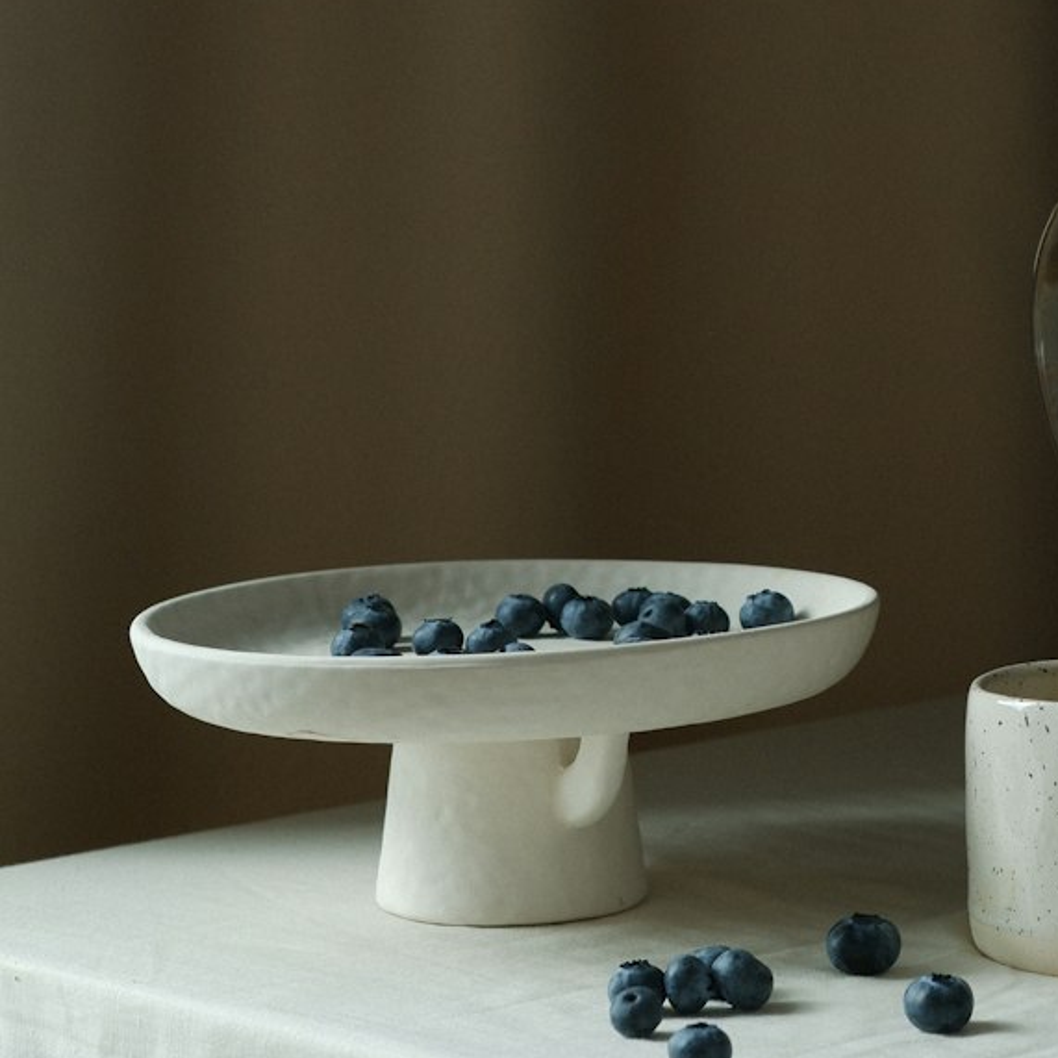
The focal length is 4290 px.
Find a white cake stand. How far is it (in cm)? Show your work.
Pixel: (501, 717)
Edges: (151, 684), (832, 684)
Apparent size = 832 - 151 = 681 px
Real size ~ 17.0 cm
Distance = focal length * real size / apparent size = 4290 * 17.0 / 681 = 107.1 cm
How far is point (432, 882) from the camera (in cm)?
107.3
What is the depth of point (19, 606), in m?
1.42
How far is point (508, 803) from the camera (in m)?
1.07
